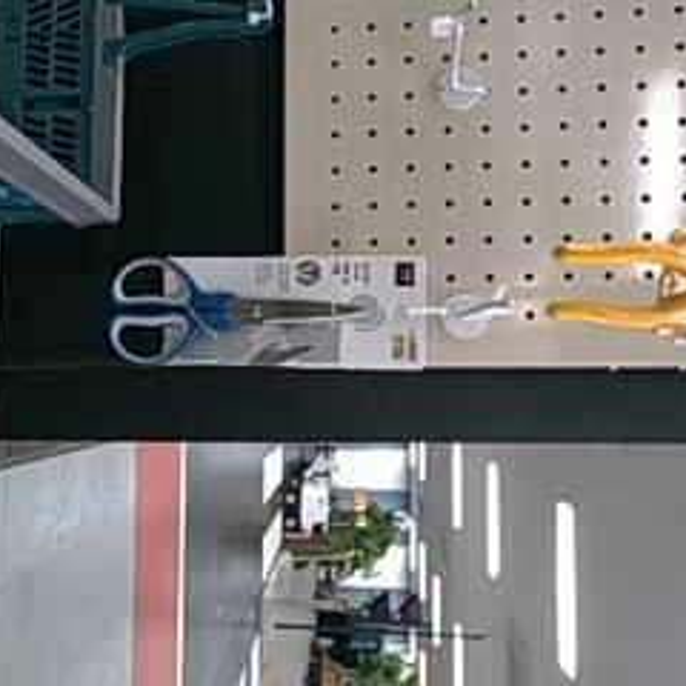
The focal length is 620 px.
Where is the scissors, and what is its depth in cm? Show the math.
Position in the image: (158, 324)
Opposite edges: (118, 311), (364, 311)
Size in pixels = 364 − 118 = 246 px
Actual size ≈ 16.6 cm
Distance = focal length × actual size / size in pixels = 620 × 16.6 / 246 = 41.8 cm
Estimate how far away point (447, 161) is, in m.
0.478
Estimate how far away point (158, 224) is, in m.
0.526
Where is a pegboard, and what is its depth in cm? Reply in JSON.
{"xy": [641, 132], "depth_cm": 46.5}
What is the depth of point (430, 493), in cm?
344.2
